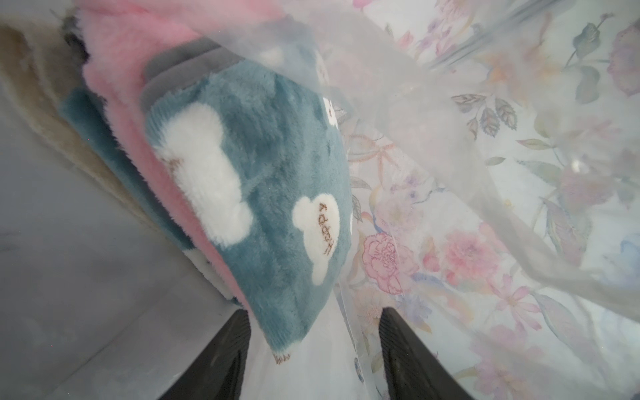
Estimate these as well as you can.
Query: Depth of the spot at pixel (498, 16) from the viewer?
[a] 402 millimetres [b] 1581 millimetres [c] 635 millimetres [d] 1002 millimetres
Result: c
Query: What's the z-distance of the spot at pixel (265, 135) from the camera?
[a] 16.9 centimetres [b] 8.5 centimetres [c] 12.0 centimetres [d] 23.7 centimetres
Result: c
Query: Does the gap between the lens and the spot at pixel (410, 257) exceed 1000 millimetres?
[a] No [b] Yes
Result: a
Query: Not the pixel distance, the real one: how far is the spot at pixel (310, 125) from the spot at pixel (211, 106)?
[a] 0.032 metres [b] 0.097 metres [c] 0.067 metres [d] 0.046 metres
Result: c
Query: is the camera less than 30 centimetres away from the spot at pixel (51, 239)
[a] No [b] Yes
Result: b
